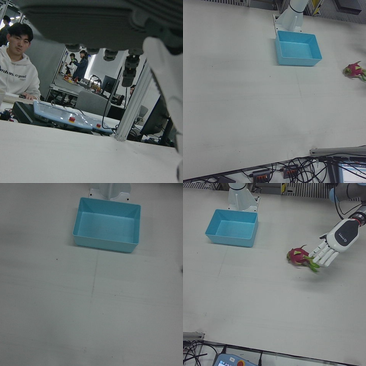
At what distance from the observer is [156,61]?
0.259 feet

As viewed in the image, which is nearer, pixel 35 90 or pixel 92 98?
pixel 35 90

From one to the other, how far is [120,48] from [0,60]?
1.59m

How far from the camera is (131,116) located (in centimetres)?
90.2

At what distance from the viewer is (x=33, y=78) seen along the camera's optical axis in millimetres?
1620

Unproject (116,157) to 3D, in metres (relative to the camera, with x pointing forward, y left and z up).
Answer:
(0.692, -0.098, -0.260)

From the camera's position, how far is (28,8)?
81mm

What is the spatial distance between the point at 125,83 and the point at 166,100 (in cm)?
14.9

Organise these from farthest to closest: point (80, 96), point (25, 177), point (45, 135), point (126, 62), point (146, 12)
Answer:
point (80, 96) > point (45, 135) > point (25, 177) > point (126, 62) > point (146, 12)

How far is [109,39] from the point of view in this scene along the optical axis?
0.313 feet

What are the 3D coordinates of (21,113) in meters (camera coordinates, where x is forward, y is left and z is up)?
(0.827, 0.326, -0.104)

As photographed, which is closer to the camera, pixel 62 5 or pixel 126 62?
pixel 62 5

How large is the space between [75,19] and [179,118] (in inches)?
2.57

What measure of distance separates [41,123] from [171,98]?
0.74 m

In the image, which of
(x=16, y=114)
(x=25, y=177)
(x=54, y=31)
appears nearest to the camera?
(x=54, y=31)

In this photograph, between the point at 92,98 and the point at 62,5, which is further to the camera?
the point at 92,98

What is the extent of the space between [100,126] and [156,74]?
1.14m

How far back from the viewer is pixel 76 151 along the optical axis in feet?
1.99

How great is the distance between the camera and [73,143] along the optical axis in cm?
65.5

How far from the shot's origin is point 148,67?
88.9 cm

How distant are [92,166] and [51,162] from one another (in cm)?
13.6

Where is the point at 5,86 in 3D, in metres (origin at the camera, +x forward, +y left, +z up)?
(1.439, 0.697, 0.042)

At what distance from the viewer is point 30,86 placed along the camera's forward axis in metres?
1.59
